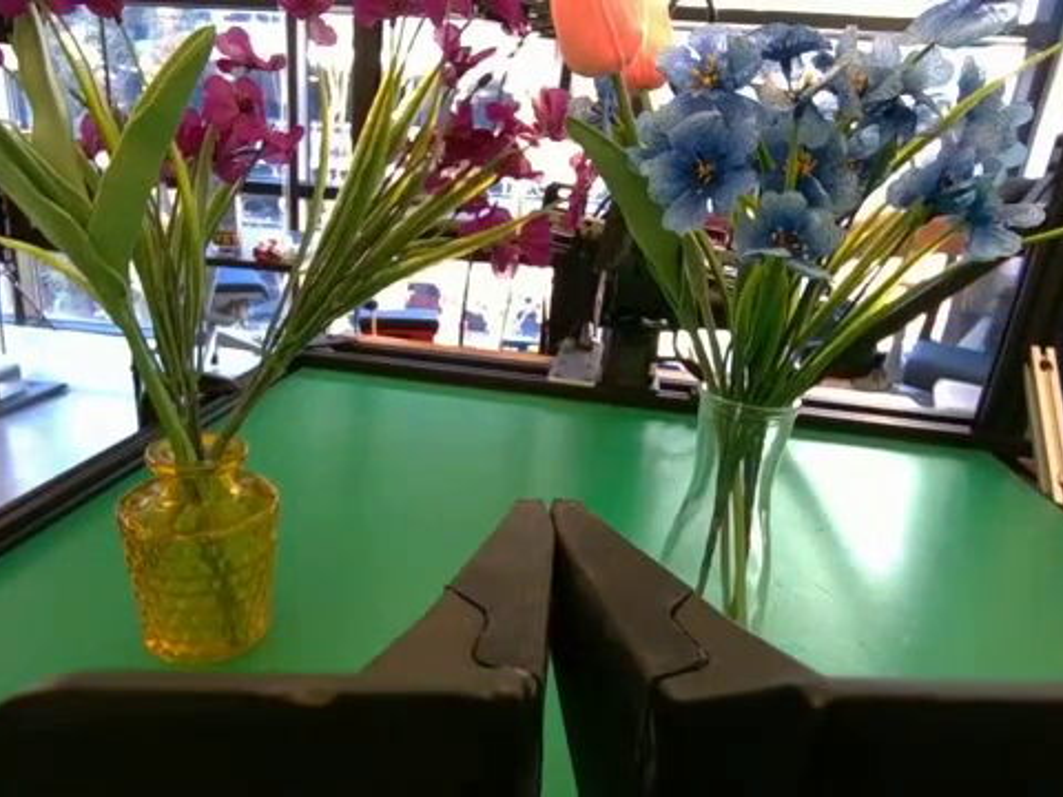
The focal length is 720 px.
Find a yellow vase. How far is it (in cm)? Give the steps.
Pixel: (200, 516)
Endpoints: (127, 552), (275, 552)
Size in the image = 275 - 127 = 148 px
Real size ≈ 6.6 cm
Depth = focal length · real size / size in the image = 720 · 6.6 / 148 = 32.1 cm
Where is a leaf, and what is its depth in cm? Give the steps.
Pixel: (131, 176)
Endpoints: (102, 255), (184, 42)
Size in the image = √((184 - 102)² + (255 - 42)²) = 228 px
Real size ≈ 7.7 cm
Depth = focal length · real size / size in the image = 720 · 7.7 / 228 = 24.3 cm
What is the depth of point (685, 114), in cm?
22.7
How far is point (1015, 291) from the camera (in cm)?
66.5
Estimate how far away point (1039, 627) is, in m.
0.430
